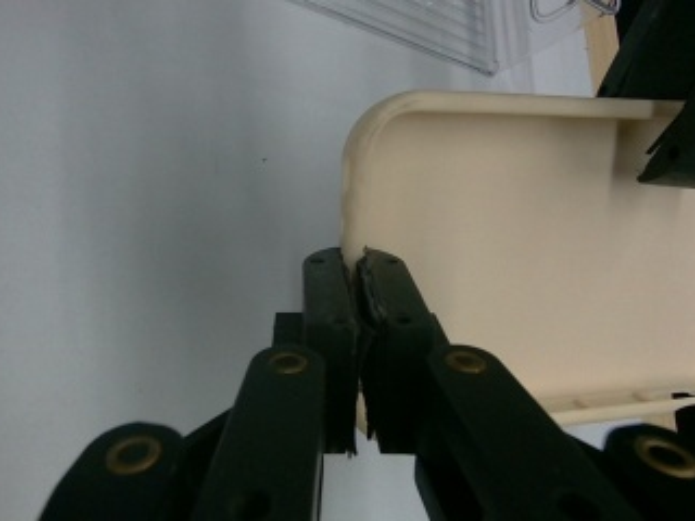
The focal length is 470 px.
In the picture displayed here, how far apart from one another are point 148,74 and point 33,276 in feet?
0.293

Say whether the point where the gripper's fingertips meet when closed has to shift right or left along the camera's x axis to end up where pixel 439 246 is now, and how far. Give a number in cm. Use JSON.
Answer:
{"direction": "right", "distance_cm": 1.9}

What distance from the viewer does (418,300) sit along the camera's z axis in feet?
0.253

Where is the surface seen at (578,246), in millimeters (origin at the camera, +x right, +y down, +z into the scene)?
(51, -3, 109)

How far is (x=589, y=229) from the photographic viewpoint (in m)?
0.109

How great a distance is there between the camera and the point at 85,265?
0.520ft

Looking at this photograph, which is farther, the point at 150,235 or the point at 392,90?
the point at 392,90

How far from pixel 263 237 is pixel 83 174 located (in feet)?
0.239

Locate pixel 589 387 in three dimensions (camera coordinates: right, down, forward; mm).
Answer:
(59, 31, 121)

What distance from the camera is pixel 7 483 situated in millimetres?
137

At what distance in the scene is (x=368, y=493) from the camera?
0.209 m

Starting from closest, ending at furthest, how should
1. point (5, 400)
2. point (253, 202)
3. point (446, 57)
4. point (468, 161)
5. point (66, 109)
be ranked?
point (468, 161), point (5, 400), point (66, 109), point (253, 202), point (446, 57)

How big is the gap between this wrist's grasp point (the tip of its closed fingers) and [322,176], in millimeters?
117

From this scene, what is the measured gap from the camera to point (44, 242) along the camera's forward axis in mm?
152

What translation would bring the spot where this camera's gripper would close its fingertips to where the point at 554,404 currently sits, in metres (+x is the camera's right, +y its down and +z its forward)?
(0.048, 0.027, 0.001)

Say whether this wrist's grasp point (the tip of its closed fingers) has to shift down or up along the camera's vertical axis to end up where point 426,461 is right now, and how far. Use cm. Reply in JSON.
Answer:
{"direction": "down", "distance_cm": 2.4}

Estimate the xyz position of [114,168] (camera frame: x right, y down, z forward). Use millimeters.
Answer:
(-87, -34, 168)

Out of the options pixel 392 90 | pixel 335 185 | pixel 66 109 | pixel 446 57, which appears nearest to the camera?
pixel 66 109

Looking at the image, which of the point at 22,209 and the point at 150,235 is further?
the point at 150,235

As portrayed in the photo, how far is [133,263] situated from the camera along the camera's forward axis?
0.167 metres

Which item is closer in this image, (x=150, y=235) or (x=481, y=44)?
(x=150, y=235)

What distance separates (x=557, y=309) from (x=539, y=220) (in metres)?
0.022

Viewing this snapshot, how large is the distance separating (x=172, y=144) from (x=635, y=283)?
16.0 centimetres

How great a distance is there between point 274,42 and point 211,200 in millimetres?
85

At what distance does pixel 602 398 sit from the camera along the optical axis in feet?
0.394

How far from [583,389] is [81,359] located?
0.152 meters

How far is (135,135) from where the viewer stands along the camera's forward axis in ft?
0.572
